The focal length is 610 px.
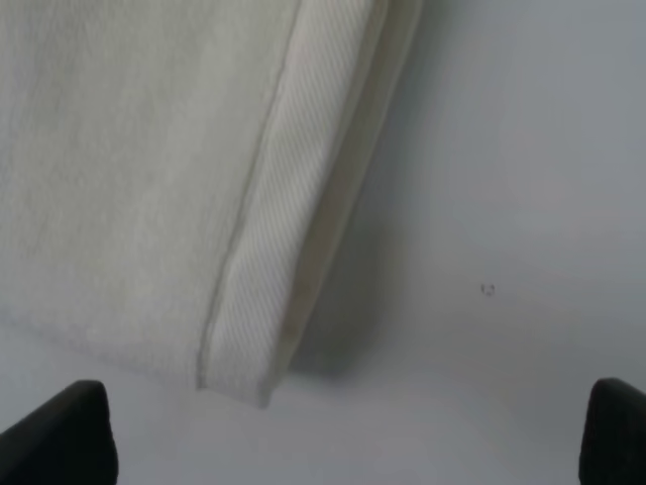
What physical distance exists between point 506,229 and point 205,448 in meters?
0.12

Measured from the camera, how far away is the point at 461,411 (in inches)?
8.01

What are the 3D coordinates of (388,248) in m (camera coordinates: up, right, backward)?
(-0.001, 0.020, -0.195)

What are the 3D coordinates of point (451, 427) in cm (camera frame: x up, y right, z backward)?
(-6.0, 4.2, -20.5)

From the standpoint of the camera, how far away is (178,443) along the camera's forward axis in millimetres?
209

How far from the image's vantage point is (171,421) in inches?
8.17

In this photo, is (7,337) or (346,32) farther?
(7,337)

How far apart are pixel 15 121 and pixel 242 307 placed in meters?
0.09

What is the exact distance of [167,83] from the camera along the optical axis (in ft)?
0.59

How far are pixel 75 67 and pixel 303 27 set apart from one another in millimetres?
75

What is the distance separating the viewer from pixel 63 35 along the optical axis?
0.598 ft

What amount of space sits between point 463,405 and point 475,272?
4.5 centimetres

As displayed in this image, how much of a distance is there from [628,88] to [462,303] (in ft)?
0.27

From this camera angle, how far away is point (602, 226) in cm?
19.1

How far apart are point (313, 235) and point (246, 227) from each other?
2.3 centimetres

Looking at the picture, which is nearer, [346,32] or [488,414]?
[346,32]

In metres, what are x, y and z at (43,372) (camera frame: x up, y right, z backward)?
(-0.042, -0.093, -0.206)

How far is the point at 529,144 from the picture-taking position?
7.40 inches

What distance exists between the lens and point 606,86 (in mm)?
185

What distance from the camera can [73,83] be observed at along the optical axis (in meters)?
0.18
